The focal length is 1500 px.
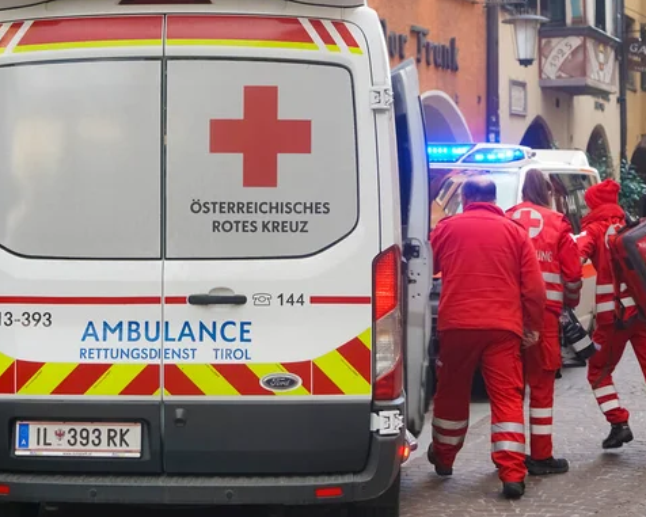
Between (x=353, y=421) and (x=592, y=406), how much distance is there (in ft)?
18.3

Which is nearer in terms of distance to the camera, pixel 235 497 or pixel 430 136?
pixel 235 497

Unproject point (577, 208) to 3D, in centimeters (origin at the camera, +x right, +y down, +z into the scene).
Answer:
(231, -46, 1358)

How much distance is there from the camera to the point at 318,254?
5793 mm

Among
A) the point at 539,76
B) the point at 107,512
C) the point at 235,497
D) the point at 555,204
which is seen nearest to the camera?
the point at 235,497

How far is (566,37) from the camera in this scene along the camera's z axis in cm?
2636

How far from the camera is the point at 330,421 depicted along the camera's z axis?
19.0ft

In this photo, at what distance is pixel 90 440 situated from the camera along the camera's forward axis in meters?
5.78

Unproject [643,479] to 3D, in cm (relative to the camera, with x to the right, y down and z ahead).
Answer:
(173, 119, 809)

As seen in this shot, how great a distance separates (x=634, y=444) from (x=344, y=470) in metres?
3.89

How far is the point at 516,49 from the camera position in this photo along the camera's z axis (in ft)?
76.0

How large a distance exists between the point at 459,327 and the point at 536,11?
763 inches

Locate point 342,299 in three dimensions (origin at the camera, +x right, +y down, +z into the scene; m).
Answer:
(0.08, 0.16, 5.79)

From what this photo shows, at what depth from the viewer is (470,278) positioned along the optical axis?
7.66 m

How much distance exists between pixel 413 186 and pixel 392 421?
1.53 meters

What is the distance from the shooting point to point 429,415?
1064cm

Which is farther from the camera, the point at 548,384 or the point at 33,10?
the point at 548,384

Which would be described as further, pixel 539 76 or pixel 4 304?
pixel 539 76

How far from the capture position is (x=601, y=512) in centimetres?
726

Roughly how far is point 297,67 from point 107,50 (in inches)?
29.2

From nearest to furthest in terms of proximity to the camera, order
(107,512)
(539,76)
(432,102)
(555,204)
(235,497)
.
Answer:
1. (235,497)
2. (107,512)
3. (555,204)
4. (432,102)
5. (539,76)

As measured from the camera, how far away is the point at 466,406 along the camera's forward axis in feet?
26.1

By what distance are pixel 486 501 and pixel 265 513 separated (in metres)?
1.15
